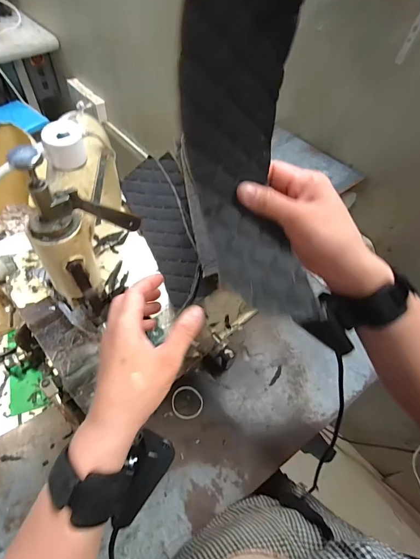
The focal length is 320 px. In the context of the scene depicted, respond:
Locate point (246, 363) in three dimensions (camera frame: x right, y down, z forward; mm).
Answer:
(60, 140, 539)

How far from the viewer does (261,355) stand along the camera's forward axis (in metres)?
0.548

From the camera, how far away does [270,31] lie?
197 millimetres

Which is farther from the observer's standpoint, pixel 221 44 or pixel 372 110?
pixel 372 110

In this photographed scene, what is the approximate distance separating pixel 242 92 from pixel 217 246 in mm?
117

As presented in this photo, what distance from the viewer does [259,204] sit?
10.48 inches

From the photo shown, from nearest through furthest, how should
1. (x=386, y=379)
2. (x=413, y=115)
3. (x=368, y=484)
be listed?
(x=386, y=379) < (x=413, y=115) < (x=368, y=484)

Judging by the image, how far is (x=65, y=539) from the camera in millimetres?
207

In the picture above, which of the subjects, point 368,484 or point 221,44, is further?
point 368,484

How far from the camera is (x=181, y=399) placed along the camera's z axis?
496 millimetres

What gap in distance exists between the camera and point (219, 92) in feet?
0.726

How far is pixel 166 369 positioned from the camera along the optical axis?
246mm

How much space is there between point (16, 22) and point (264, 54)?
171.9 cm

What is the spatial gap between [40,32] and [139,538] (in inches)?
69.25

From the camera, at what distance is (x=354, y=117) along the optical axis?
59.4 centimetres

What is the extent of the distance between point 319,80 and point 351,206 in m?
0.250

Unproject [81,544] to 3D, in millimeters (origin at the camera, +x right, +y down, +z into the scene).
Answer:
(-86, 177, 215)

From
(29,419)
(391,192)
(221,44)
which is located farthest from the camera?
(391,192)

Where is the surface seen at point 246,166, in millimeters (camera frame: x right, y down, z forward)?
(31, -96, 272)

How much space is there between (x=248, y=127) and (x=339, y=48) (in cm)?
44.8

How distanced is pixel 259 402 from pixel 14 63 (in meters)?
1.654

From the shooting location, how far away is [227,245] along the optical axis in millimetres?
276
